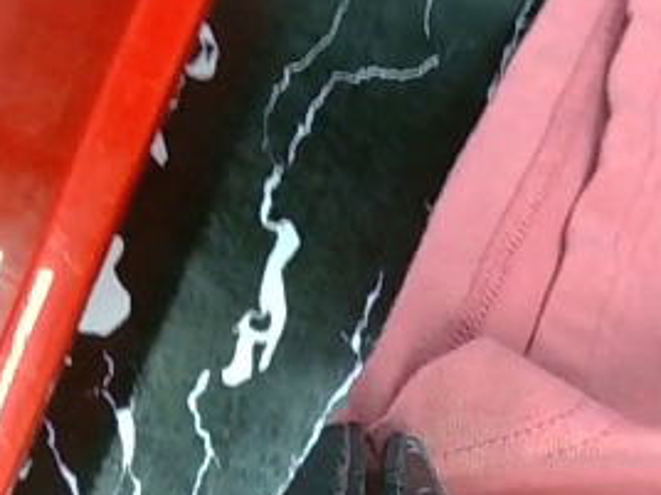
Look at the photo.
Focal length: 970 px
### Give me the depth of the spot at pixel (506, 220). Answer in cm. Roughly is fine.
28

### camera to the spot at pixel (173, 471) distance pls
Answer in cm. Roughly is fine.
29

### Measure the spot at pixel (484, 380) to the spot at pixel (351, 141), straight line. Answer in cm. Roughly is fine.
9

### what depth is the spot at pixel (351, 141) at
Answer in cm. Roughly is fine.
30

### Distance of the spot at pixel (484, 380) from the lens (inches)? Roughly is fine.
10

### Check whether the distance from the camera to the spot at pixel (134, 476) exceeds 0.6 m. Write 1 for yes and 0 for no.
0

